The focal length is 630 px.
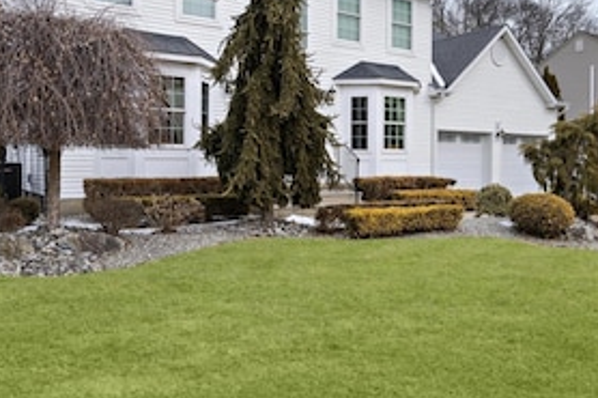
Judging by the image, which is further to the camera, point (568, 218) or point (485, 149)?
point (485, 149)

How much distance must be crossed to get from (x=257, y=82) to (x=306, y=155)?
165 centimetres

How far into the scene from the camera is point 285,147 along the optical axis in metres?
11.7

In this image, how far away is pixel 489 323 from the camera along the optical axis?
20.5 feet

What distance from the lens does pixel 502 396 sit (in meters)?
4.46

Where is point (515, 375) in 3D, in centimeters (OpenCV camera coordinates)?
(164, 131, 488)

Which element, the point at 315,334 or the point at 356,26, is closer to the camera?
the point at 315,334

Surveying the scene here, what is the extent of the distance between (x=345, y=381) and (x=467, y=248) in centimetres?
601

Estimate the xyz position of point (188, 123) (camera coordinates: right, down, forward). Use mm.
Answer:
(-2516, -1776, 14353)

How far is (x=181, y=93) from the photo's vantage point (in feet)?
46.7

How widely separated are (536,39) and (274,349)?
4236cm

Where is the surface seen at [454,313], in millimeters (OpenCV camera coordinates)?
(1629, 1150, 6644)

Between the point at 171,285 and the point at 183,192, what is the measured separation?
6244 millimetres

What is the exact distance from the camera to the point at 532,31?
42219 millimetres

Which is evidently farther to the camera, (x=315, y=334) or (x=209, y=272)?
(x=209, y=272)

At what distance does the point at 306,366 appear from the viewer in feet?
16.6

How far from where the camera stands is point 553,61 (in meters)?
33.5

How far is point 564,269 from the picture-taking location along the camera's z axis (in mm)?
8848

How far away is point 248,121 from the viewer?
1120 centimetres

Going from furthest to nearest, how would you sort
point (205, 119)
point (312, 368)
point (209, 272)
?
point (205, 119) → point (209, 272) → point (312, 368)

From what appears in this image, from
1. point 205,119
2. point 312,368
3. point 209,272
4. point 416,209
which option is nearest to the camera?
point 312,368

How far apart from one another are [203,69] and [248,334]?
9601 millimetres

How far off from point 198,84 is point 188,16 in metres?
1.94
